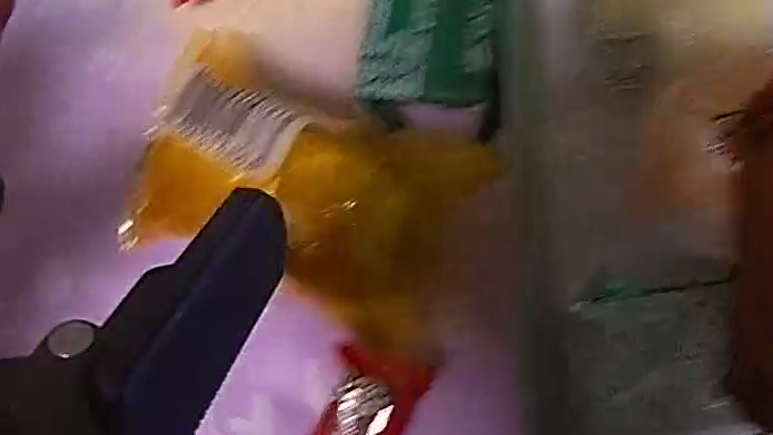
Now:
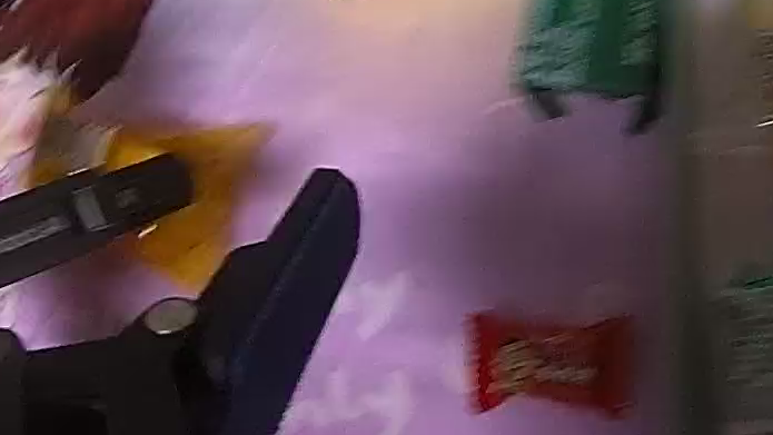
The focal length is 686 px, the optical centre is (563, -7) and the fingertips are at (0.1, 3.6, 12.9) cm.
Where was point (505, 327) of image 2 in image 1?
[353, 346]
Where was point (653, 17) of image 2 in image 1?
[492, 21]
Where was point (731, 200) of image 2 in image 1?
[577, 213]
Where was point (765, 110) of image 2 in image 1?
[608, 117]
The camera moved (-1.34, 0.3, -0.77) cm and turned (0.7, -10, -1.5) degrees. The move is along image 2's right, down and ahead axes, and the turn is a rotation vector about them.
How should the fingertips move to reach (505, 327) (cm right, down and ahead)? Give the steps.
Match in image 1: (353, 346)
Lens distortion: too large to triangulate
Depth ≈ 18.3 cm
Right of the camera ≈ -1.7 cm
Down from the camera ≈ 9.7 cm
From the fingertips = (right, down, depth) - fingertips = (-1.7, 9.7, 18.3) - (0.1, 3.6, 12.9) = (-1.8, 6.1, 5.4) cm
Is that point where the fingertips would close? no
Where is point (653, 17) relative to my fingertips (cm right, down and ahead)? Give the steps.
Match in image 1: (492, 21)
Lens distortion: small
Corrected for the turn = (492, 21) rotated by (-0.7, 10, 1.5) degrees = (611, 29)
Parallax in x = 611 - 653 = -42 px
Pixels from centre = 611 - 563 = 48 px
Depth = (focal length * move right - pixels from centre * move ahead) / parallax = (686 * (-1.34) - 48 * (-0.77)) / (-42) = (-919.24 - (-36.96)) / (-42) = -882.28 / (-42) = 21.0 cm
Right of the camera = (x - centre x) * depth / focal length = (653 - 563) * 21.0 / 686 = 2.8 cm
Down from the camera = (y - centre y) * depth / focal length = (17 - (-7)) * 21.0 / 686 = 0.7 cm
From the fingertips = (right, down, depth) - fingertips = (2.8, 0.7, 21.0) - (0.1, 3.6, 12.9) = (2.7, -2.9, 8.1) cm
Is that point where the fingertips would close? no
